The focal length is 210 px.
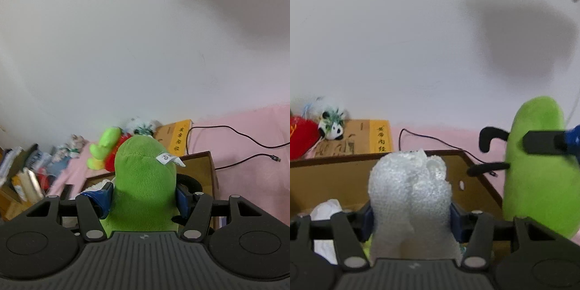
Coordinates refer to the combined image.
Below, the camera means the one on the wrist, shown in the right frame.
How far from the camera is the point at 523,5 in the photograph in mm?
438

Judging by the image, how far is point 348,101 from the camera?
489mm

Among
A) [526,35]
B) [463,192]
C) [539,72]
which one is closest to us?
[463,192]

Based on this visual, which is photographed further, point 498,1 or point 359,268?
point 498,1

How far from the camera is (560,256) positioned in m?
0.056

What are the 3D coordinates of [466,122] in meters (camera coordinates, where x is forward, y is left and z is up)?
(0.633, -0.099, 0.072)

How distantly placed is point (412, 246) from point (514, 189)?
92 mm

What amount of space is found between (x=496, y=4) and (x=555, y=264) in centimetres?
56.9

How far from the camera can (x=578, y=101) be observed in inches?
28.33

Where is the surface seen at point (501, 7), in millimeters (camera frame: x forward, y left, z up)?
(434, -186, 366)

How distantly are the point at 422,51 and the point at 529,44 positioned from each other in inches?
13.09

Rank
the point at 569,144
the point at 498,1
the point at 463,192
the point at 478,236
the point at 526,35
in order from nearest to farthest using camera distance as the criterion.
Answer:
the point at 478,236 < the point at 569,144 < the point at 463,192 < the point at 498,1 < the point at 526,35

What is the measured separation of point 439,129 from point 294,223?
54.6cm

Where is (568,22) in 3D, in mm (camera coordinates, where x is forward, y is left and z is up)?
(488, -468, 421)

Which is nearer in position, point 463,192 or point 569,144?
point 569,144

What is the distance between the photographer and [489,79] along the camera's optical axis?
1.839 feet

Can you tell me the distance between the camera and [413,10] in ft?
1.302

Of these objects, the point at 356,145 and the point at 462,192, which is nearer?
the point at 462,192

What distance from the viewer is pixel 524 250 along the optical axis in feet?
0.208

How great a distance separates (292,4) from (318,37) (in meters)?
0.116

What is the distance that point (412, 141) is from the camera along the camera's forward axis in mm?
530

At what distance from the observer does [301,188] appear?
9.92 inches

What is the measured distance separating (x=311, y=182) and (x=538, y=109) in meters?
0.301
